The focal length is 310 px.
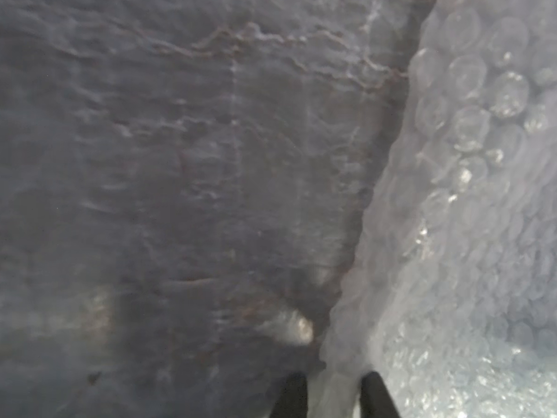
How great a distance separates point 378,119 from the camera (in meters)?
0.08

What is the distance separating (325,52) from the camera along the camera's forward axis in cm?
7.6

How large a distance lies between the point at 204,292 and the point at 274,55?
0.06m

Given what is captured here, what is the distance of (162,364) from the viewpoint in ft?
0.28

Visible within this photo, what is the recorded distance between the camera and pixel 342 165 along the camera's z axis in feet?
0.27

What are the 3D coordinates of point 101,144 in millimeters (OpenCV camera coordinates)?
(-36, -13, 72)

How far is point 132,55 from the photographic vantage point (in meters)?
0.07

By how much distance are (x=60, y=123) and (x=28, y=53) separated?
12 millimetres

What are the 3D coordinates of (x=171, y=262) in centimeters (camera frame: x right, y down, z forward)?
(-2.5, 1.2, 8.0)

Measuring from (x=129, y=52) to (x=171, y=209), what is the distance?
0.103 feet

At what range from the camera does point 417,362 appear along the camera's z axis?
0.10 meters

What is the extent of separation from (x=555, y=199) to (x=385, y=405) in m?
0.07

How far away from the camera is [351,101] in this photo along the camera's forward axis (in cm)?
7.9

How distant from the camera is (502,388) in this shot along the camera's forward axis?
0.10 metres

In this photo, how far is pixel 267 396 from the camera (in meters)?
0.10

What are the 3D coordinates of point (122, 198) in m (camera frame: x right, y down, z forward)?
(-0.034, -0.002, 0.075)

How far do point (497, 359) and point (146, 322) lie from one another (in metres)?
0.11

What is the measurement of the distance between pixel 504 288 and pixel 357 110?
70 mm
